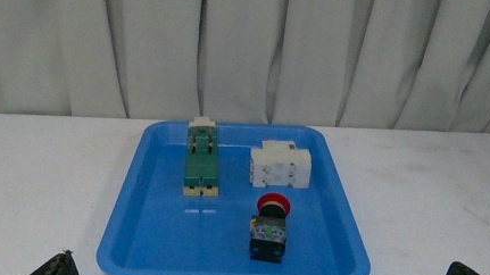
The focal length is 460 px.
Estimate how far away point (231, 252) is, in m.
0.481
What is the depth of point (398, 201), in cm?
56.9
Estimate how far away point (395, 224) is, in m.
0.530
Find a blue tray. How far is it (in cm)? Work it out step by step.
Location: (165, 235)
Endpoints: (117, 200), (349, 210)
Span in pixels = sqrt((349 - 117)^2 + (210 - 200)^2) = 232 px
Actual span: about 25.5 cm
Depth = focal length * actual span / span in pixels = 460 * 25.5 / 232 = 50.6 cm
